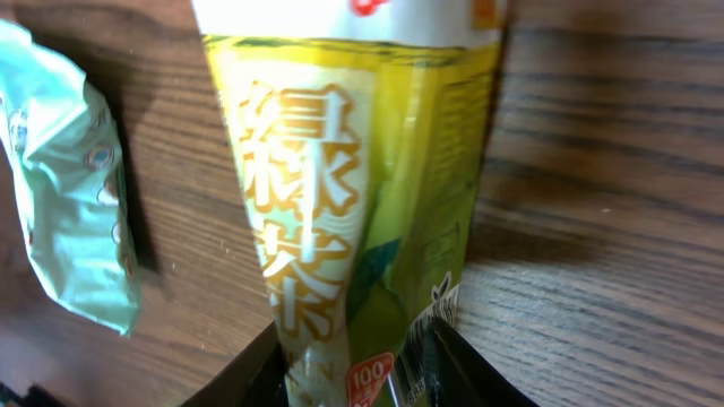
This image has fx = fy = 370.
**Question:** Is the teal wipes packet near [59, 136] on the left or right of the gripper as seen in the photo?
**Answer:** left

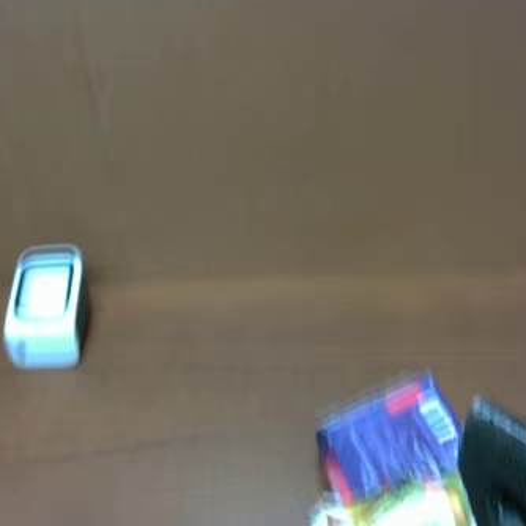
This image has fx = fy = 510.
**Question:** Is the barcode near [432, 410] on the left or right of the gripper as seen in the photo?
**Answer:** right

